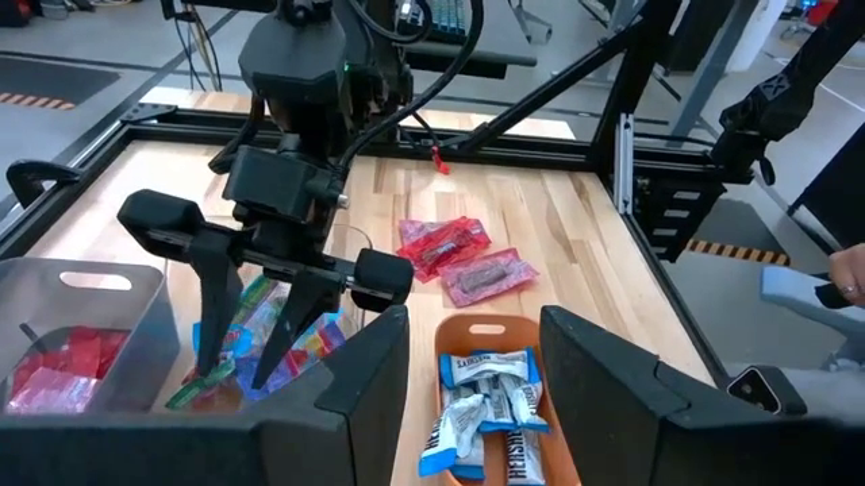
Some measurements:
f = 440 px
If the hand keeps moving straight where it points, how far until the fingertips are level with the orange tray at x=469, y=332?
257mm
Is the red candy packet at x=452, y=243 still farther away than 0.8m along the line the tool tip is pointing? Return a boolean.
false
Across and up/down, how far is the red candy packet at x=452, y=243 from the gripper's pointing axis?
7mm to the right / 123mm down
